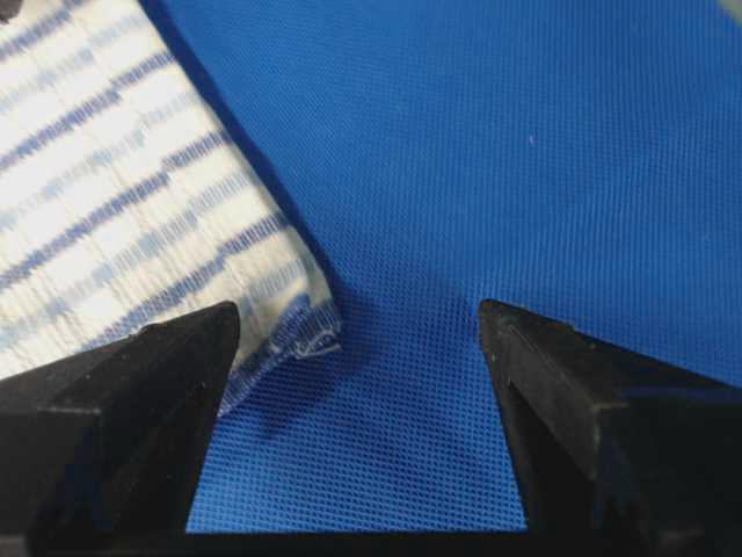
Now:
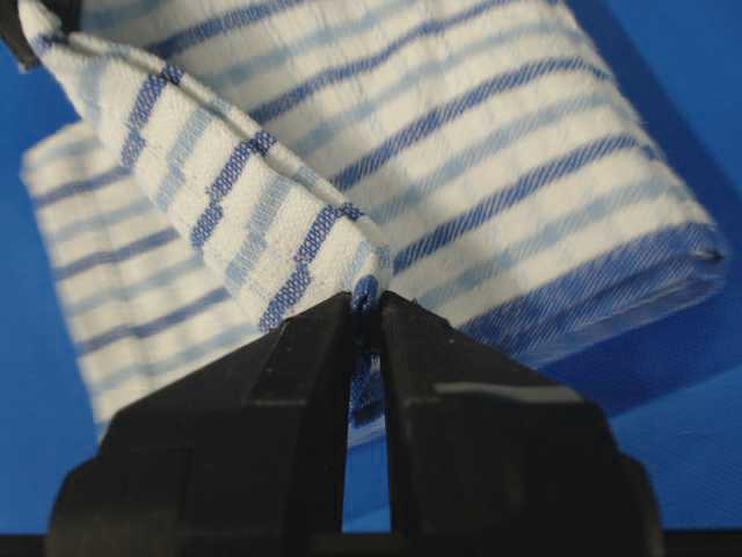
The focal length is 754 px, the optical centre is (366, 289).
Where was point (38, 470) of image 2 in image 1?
out of view
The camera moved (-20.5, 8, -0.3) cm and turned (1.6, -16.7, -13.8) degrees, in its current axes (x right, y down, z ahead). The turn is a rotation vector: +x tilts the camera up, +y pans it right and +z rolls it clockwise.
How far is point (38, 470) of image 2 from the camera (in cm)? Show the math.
Match in image 1: out of view, so can't triangulate
Depth ≈ 22.6 cm
